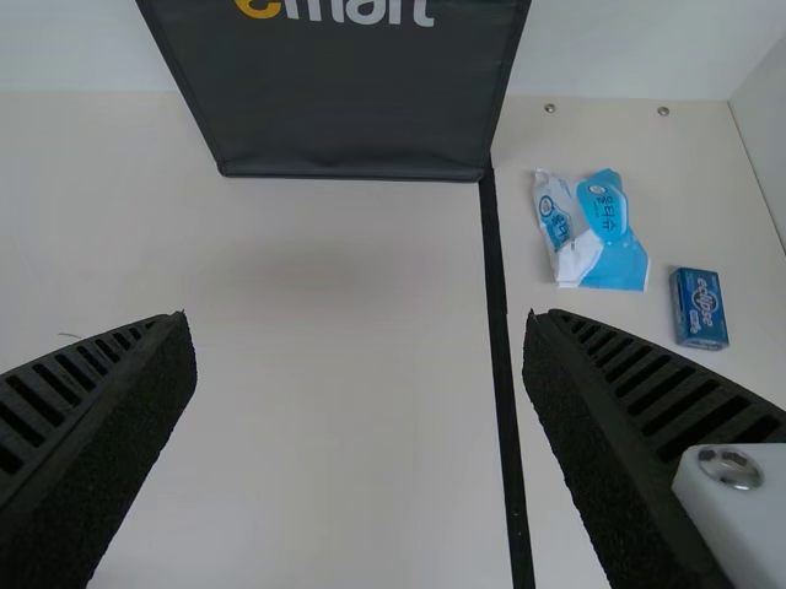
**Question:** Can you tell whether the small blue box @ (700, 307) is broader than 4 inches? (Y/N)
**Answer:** N.

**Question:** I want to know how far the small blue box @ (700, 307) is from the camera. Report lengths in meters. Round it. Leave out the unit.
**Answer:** 0.46

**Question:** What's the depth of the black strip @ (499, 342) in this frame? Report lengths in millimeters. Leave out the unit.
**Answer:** 457

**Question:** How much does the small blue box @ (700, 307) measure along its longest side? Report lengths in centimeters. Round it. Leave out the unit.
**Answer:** 8

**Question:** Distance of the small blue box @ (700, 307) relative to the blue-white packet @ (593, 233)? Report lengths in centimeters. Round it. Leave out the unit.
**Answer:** 13

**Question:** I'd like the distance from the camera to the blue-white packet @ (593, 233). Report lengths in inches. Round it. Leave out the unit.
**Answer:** 17

